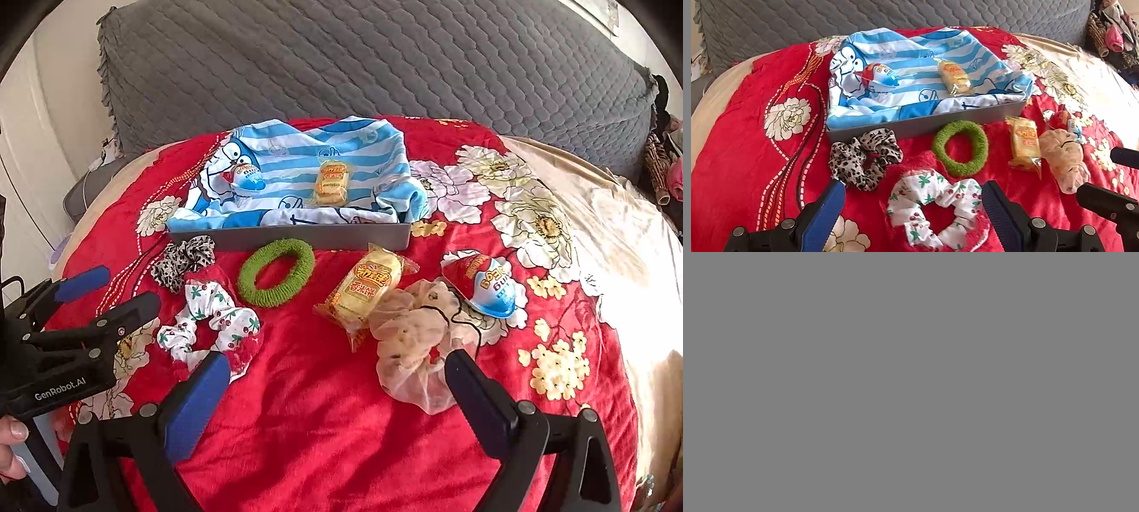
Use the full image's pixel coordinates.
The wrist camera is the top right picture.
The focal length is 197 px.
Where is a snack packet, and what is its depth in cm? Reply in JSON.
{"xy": [955, 77], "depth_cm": 31.1}
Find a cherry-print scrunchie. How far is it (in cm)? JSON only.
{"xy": [938, 211], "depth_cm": 19.2}
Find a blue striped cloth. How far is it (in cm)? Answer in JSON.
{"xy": [918, 64], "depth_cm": 38.4}
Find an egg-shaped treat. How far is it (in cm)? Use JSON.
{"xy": [879, 75], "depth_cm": 29.4}
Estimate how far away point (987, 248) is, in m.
0.164
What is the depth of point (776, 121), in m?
0.256
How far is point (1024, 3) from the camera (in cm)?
64.7
